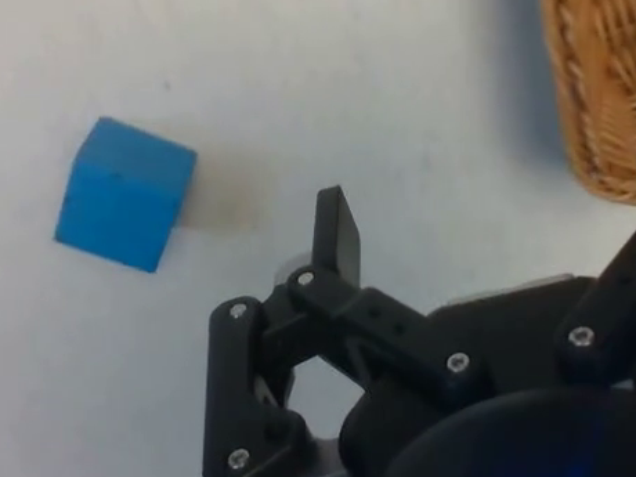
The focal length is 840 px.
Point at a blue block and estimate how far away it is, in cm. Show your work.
Location: (123, 194)
Endpoints: (102, 257), (145, 133)
Span in the image = sqrt((145 - 102)**2 + (257 - 133)**2) = 131 px
Actual span ~ 6.5 cm
Depth = focal length * actual span / span in the image = 840 * 6.5 / 131 = 41.7 cm
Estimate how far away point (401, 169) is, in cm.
43.7
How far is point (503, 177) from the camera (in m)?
0.439
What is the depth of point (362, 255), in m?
0.466
